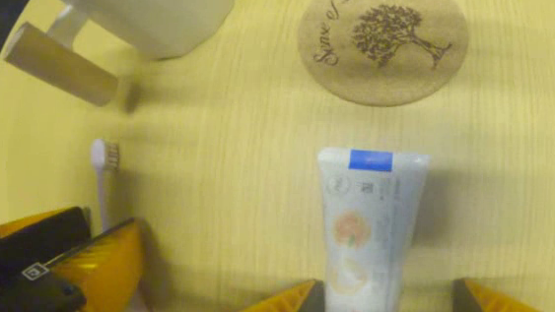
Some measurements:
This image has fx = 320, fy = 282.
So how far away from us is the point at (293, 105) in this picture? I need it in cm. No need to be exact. 15
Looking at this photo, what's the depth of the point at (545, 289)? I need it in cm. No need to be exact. 10
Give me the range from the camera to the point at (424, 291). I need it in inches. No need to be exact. 5
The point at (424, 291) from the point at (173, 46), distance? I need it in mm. 187
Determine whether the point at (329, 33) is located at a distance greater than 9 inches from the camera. no
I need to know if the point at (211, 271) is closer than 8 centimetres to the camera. no
